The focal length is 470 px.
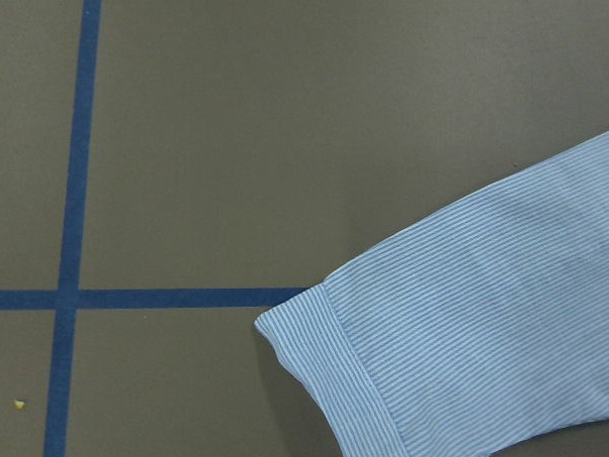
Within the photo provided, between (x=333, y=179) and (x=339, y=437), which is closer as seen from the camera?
(x=339, y=437)

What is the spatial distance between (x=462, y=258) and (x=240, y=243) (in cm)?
12.8

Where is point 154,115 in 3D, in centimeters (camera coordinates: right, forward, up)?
(-8.5, 26.6, 6.4)

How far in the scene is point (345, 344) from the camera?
249 millimetres

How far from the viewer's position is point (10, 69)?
0.26 meters

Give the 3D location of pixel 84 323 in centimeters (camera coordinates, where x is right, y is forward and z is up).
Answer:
(-11.2, 23.9, -4.8)

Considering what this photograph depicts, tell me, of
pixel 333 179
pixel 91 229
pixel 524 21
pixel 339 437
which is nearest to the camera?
pixel 339 437

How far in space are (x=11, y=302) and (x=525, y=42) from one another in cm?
34.4

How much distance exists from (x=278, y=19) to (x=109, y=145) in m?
0.13

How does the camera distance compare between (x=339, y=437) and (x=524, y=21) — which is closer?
(x=339, y=437)

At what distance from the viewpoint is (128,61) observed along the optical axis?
0.27m

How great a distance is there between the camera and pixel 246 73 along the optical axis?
279 millimetres

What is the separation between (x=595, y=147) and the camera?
30.0cm

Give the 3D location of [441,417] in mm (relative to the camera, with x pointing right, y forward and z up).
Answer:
(73, 249, -100)

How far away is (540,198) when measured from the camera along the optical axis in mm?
285

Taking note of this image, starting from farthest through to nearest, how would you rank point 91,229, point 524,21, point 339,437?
point 524,21 > point 91,229 > point 339,437

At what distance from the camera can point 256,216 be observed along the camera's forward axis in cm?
26.3

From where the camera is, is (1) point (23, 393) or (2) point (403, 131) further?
(2) point (403, 131)

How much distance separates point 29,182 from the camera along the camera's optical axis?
0.25m

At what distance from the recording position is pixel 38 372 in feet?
0.76

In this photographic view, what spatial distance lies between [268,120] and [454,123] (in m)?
0.12

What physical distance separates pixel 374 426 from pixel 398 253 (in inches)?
3.66

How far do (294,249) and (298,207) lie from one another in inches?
0.97
